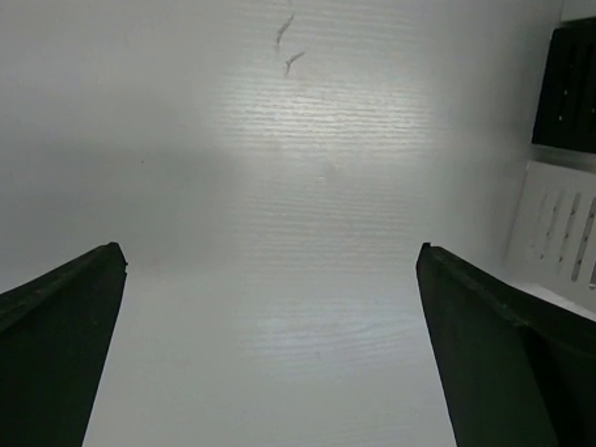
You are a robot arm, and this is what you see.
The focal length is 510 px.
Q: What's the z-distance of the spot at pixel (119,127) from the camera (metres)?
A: 0.268 metres
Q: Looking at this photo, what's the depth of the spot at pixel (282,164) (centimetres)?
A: 29.6 centimetres
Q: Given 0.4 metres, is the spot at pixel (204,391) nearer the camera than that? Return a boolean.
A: true
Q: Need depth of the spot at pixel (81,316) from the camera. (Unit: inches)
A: 4.7 inches
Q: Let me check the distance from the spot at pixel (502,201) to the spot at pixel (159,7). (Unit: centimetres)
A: 24.5 centimetres
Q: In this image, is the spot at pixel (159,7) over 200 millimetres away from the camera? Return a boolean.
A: true
